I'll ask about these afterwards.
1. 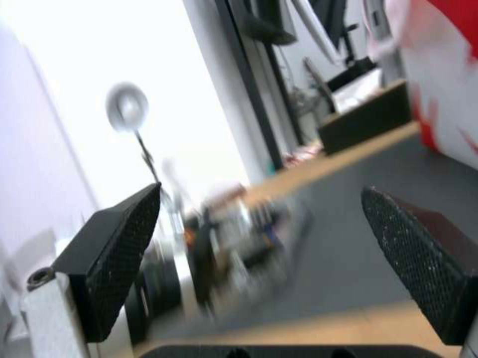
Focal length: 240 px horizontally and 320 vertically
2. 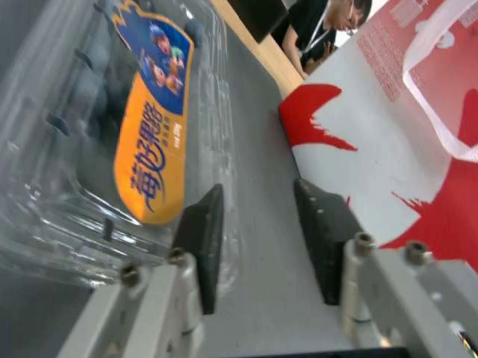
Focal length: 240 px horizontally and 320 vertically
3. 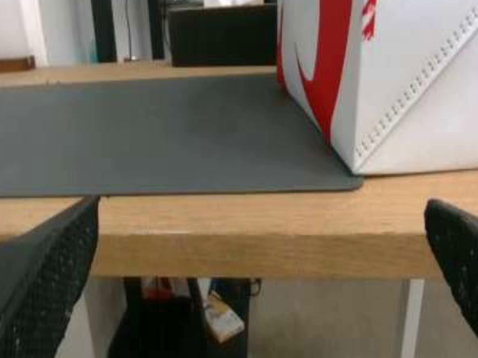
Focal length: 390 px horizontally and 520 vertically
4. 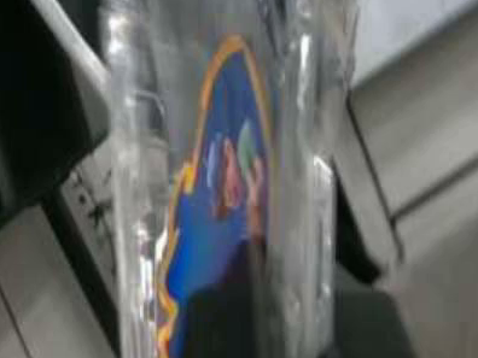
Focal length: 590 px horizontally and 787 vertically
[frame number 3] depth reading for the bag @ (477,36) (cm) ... 23
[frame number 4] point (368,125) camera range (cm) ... 245
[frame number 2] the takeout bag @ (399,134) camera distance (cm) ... 27
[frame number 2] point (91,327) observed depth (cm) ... 6
